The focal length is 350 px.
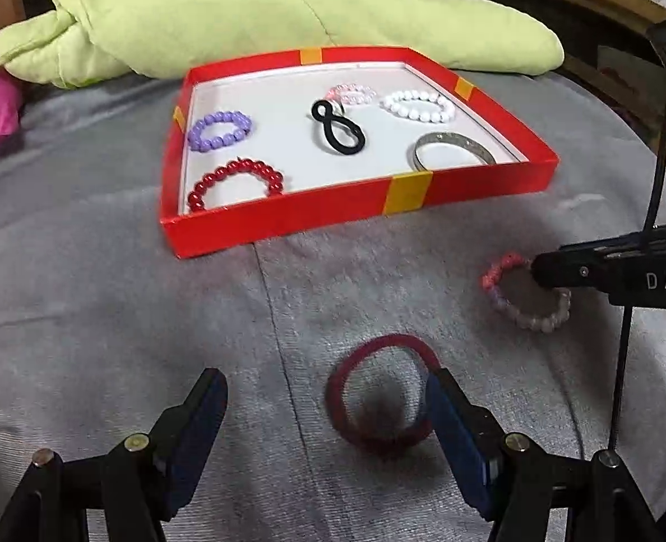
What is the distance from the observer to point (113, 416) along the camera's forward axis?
0.401 feet

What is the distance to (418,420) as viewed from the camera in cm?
12.9

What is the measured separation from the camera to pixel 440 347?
148 mm

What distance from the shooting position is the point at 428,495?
111mm

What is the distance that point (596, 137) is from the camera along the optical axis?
321mm

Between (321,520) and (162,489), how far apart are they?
7.2 cm

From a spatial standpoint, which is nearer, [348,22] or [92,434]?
[92,434]

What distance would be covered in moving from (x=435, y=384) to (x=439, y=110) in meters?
0.271

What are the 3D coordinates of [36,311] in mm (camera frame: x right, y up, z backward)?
(-183, -23, -154)

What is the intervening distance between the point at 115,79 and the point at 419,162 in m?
0.416

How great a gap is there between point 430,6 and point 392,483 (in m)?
0.511

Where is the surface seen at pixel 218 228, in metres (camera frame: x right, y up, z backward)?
(-0.059, 0.022, -0.172)

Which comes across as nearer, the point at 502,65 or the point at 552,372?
the point at 552,372

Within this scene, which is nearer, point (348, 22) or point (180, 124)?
point (180, 124)

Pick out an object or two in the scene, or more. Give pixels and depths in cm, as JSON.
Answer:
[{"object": "grey blanket", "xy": [72, 321], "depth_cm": 15.1}]

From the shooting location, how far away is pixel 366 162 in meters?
0.229

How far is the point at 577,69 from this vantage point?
60.8 cm

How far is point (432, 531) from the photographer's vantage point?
0.102 m
